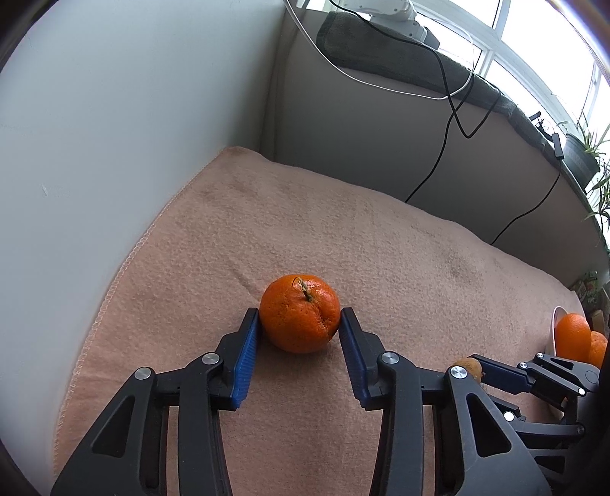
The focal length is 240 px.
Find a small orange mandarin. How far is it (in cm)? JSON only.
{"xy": [300, 313], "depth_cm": 10.0}
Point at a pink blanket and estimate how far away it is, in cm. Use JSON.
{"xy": [343, 229], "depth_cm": 18.2}
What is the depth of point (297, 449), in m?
0.082
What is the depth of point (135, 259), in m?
0.116
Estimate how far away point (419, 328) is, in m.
0.139
